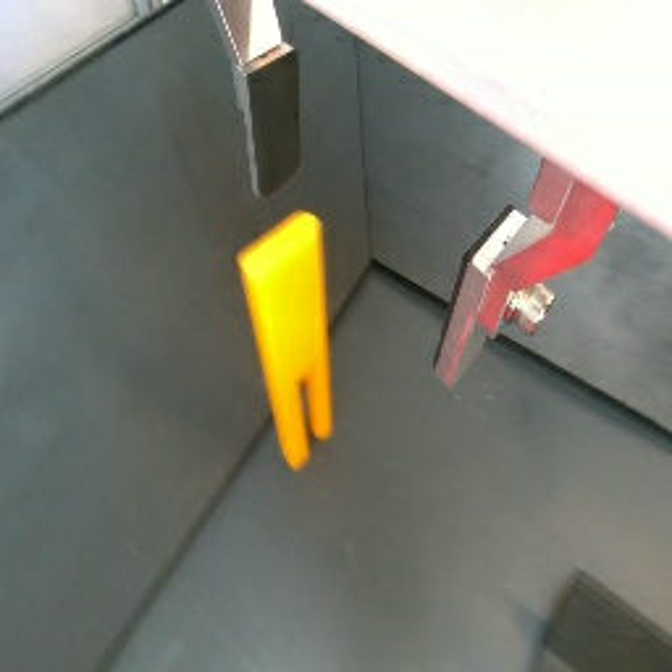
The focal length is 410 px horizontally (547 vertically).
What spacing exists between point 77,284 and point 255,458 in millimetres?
145

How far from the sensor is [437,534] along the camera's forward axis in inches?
10.70

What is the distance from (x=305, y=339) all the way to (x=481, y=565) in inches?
6.27

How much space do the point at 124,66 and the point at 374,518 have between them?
0.275m

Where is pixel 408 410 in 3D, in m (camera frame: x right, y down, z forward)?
(0.062, 0.041, 0.316)

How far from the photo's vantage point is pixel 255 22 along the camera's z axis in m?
0.103

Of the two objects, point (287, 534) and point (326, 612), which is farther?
point (287, 534)

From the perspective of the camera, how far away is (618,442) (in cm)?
29.5

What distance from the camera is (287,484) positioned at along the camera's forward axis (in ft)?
0.961

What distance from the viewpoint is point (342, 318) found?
36.1 centimetres

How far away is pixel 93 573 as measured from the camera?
238 millimetres

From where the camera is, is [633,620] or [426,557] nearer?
[633,620]

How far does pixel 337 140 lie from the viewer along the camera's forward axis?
1.179ft

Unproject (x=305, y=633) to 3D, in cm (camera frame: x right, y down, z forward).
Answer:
(-1.3, 13.5, 24.8)

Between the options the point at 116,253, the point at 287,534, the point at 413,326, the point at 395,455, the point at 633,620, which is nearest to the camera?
the point at 633,620

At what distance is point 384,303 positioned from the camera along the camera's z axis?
1.202ft

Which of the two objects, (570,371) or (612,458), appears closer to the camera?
(612,458)

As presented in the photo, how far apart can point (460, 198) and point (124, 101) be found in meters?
0.256

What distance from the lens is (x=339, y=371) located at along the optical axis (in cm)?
33.6

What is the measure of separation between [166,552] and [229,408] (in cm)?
8.0

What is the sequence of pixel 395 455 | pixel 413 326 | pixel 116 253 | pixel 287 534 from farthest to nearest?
pixel 413 326
pixel 395 455
pixel 287 534
pixel 116 253

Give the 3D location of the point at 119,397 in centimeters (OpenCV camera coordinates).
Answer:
(-12.8, 2.7, 25.1)

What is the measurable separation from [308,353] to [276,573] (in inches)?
4.50
